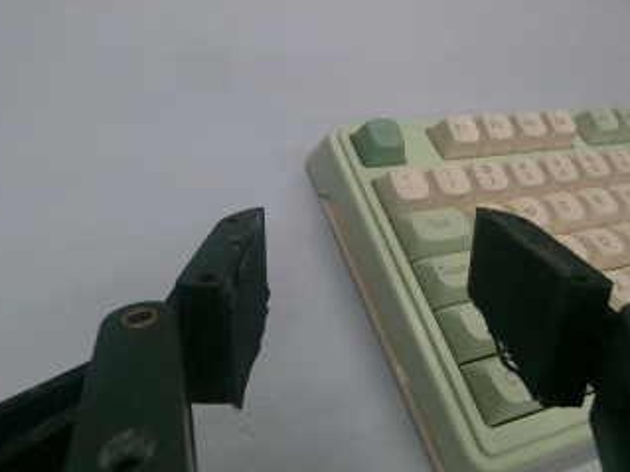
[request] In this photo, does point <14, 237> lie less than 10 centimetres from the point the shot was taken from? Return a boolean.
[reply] False
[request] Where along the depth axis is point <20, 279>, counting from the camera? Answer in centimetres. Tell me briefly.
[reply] Measured from the camera, point <20, 279> is 15.3 centimetres away.
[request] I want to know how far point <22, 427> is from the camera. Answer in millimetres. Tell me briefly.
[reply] The distance from the camera to point <22, 427> is 61 millimetres.
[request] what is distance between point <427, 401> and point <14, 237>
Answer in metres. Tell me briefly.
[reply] Point <427, 401> and point <14, 237> are 0.159 metres apart.
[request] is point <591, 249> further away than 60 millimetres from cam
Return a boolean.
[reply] True
